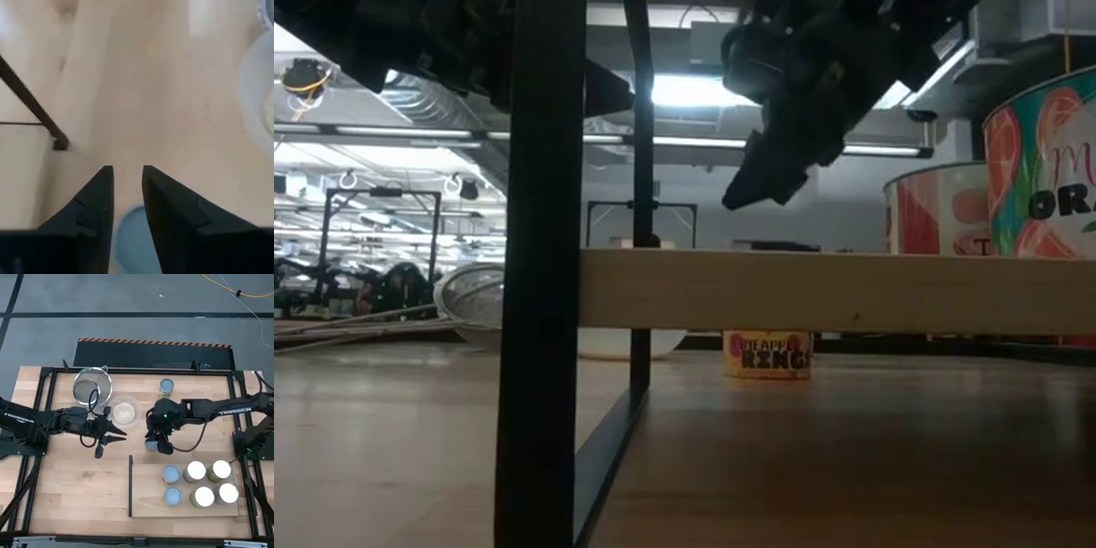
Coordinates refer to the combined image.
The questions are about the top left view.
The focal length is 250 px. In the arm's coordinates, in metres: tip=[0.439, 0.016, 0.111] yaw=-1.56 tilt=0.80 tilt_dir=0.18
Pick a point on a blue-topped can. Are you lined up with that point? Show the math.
Blue-topped can: at (132, 237)
Where the gripper would land, going straight down: (144, 213)
Gap right in the image ≈ -0.010 m
Gap up in the image ≈ -0.020 m
Image right, in the arm's axes = (cos(yaw), sin(yaw)) = (cos(-1.56), sin(-1.56)) = (0.011, -1.000)
Image up, in the arm's axes = (-sin(yaw), cos(yaw)) = (1.000, 0.011)
Move = gap right × image right + gap up × image up = -0.010 × (0.011, -1.000) + (-0.020) × (1.000, 0.011) = (-0.020, 0.010) m
New position = tip + move = (0.439, 0.016) + (-0.020, 0.010) = (0.419, 0.026) m
Distance to move = √((-0.020)² + 0.010²) = 0.022 m
Lined up (within 0.02 m)? 0.022 ≥ 0.02, so no
